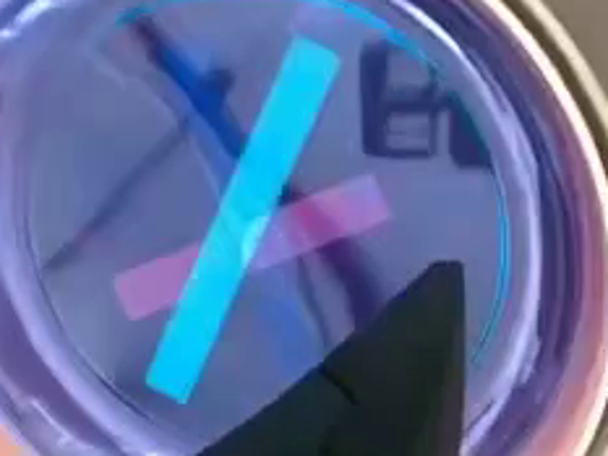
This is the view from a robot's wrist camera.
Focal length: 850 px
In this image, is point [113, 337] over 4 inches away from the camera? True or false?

True.

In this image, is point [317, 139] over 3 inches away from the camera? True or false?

True.

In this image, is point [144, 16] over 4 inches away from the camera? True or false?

True.

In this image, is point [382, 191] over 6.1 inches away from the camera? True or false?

True.

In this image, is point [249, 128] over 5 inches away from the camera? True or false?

True.

